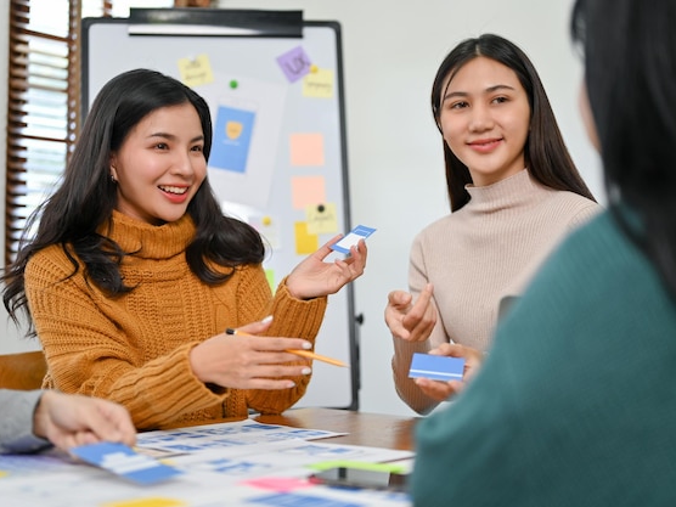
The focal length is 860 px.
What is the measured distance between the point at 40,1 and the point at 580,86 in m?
2.58

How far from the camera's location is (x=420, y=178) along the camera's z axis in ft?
10.5

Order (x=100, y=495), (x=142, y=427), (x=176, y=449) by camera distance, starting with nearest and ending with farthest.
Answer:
(x=100, y=495) < (x=176, y=449) < (x=142, y=427)

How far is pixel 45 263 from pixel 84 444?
708mm

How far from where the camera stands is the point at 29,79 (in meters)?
2.77

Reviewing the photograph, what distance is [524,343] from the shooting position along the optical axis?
21.3 inches

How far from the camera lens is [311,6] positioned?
3247 mm

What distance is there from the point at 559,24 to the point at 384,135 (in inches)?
28.9

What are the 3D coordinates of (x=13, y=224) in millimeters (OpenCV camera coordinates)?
(-1011, -91, 2687)

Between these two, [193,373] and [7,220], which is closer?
[193,373]

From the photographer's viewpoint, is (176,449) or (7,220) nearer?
(176,449)

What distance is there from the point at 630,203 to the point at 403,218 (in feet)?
8.70

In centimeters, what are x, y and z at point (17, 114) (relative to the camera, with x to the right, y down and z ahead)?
(-101, -44, 271)

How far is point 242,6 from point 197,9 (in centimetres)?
67

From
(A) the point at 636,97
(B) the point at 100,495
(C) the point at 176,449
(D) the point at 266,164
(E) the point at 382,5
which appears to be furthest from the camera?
(E) the point at 382,5

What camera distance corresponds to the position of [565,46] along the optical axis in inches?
116

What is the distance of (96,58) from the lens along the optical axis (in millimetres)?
2518

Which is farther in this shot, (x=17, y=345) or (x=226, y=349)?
(x=17, y=345)

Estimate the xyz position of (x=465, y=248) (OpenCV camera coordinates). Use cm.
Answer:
(28, -1, 189)

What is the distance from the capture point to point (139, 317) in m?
1.64

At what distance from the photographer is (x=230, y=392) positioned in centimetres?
165

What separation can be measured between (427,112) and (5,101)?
1.46m

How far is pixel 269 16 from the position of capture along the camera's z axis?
2626 mm
